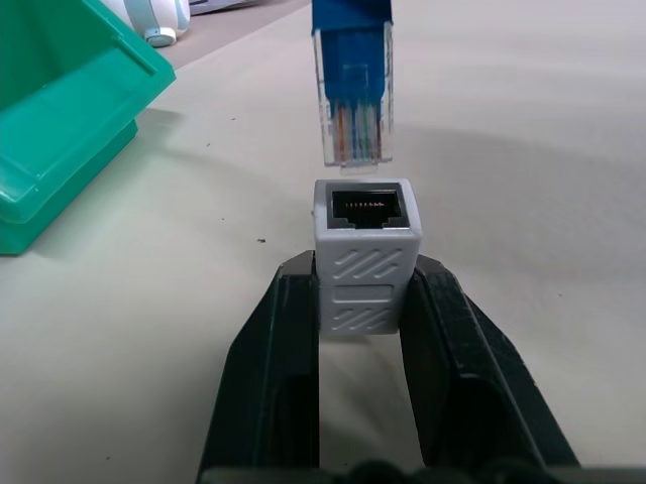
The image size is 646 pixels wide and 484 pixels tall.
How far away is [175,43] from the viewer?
352mm

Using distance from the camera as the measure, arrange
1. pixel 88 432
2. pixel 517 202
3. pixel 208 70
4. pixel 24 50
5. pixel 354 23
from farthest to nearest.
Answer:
pixel 208 70, pixel 24 50, pixel 517 202, pixel 88 432, pixel 354 23

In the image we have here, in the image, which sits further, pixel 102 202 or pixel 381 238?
pixel 102 202

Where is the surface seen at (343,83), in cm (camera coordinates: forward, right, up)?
(7.6, 0.4, 3.1)

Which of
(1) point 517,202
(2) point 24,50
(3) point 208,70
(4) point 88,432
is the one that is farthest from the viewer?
(3) point 208,70

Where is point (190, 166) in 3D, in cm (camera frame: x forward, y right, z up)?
(18.0, -6.0, 3.5)

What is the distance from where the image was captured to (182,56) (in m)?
0.320

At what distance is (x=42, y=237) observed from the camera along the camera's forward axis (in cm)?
14.6

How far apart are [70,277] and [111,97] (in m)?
0.075

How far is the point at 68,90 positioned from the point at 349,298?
13.2 centimetres

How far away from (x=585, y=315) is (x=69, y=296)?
151mm

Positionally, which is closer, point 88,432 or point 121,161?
point 88,432

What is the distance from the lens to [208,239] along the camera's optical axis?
0.461ft

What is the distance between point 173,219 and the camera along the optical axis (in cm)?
15.1

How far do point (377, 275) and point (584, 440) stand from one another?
5.6 cm

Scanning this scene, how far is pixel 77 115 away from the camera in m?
0.141

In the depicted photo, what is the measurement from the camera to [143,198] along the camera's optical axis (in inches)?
6.42

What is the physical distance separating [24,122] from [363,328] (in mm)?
123

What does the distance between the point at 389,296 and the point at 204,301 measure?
0.193 feet

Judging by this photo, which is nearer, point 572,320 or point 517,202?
point 572,320

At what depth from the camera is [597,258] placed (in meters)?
0.123

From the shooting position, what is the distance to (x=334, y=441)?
0.280ft

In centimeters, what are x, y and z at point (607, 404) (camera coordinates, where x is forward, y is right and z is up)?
(8.8, 6.4, -3.6)
